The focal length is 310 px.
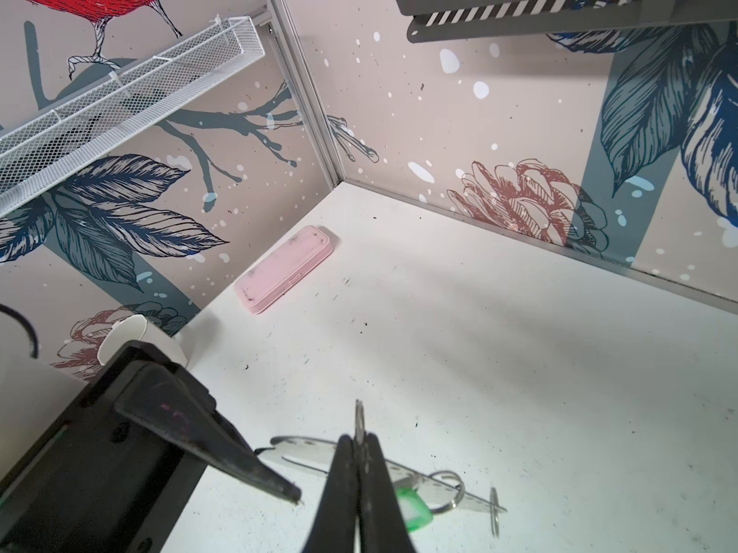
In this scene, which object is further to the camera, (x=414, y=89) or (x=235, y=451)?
(x=414, y=89)

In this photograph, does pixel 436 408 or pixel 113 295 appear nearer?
pixel 436 408

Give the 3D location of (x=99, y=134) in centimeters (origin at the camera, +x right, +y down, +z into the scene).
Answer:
(-40.4, -19.8, 44.7)

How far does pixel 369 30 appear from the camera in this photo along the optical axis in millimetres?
502

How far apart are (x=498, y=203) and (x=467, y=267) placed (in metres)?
0.131

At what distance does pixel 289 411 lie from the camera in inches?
17.82

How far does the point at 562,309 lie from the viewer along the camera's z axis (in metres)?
0.438

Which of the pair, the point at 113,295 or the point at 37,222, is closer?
the point at 37,222

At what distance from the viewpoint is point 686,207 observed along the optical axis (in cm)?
38.4

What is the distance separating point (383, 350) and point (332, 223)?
32.7 centimetres

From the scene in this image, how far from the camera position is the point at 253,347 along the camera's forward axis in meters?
0.542

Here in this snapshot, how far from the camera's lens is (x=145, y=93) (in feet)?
1.540

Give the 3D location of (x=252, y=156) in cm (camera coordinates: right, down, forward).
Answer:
(-25.6, -24.6, 67.2)

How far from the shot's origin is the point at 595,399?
365 mm

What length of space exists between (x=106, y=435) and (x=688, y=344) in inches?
21.20

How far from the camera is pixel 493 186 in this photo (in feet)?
1.796

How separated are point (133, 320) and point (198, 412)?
486mm

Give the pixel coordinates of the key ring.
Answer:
(459, 486)
